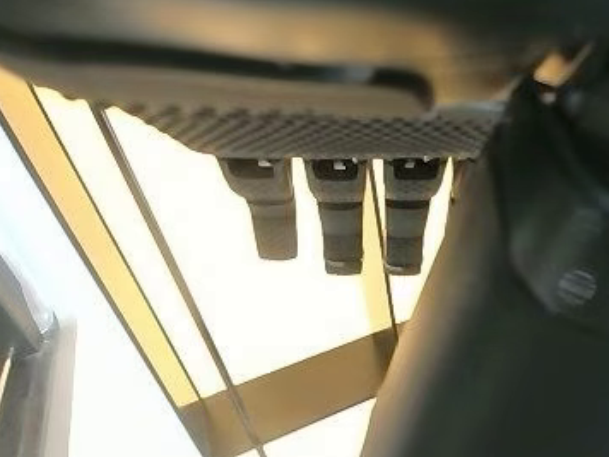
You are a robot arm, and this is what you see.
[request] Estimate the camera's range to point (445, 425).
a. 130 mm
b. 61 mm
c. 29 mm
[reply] b
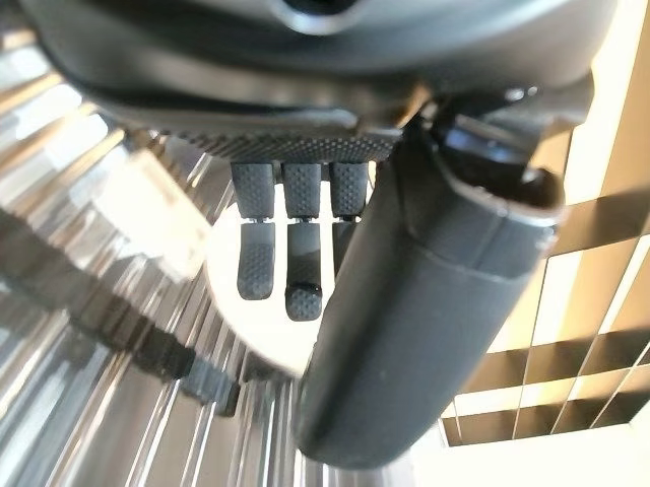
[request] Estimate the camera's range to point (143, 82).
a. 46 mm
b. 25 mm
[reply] a
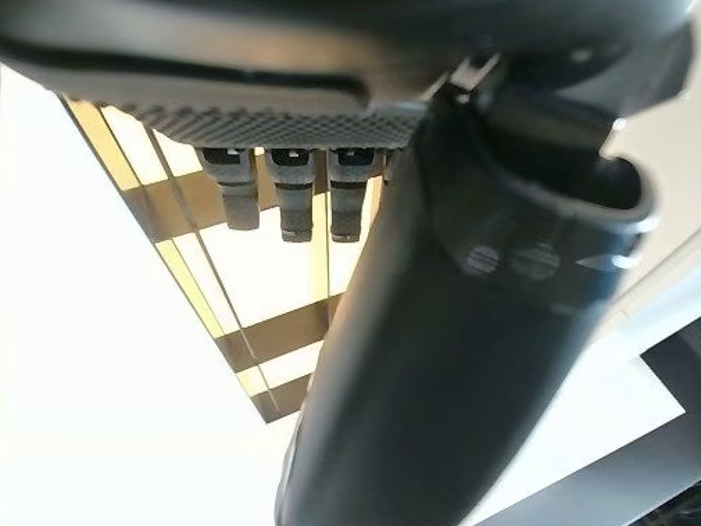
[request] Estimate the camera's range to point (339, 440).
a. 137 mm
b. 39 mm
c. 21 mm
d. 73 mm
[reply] d
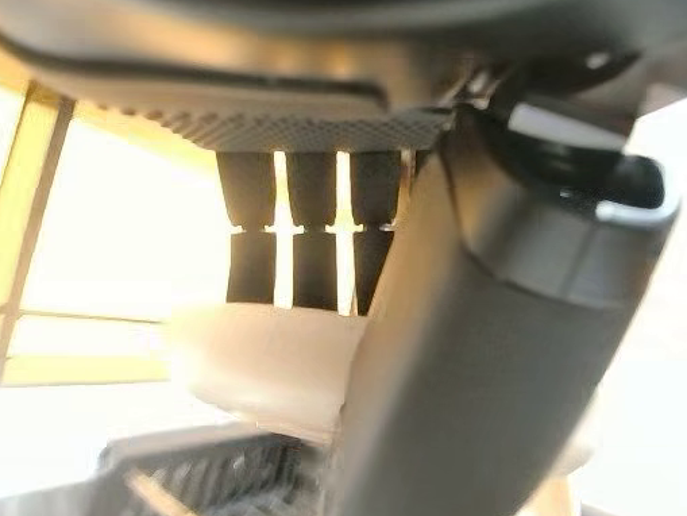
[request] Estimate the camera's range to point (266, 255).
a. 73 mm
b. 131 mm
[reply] b
